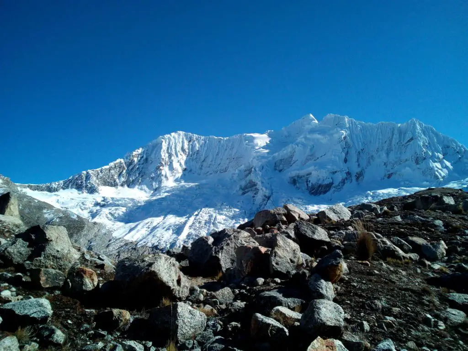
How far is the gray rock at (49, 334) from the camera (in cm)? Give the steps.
Opposite edges: (37, 332), (66, 339)
Actual span ≈ 38.7 cm
Span in the image = √((66 - 37)² + (339 - 332)²) = 30 px
Focal length ≈ 270 px
Distance from the camera = focal length · actual span / span in the image = 270 · 38.7 / 30 = 348.3 cm
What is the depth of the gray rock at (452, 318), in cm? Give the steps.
Opposite edges: (440, 314), (466, 319)
Actual span ≈ 38.6 cm
Span in the image = √((466 - 440)² + (319 - 314)²) = 26 px
Distance from the camera = focal length · actual span / span in the image = 270 · 38.6 / 26 = 400.8 cm
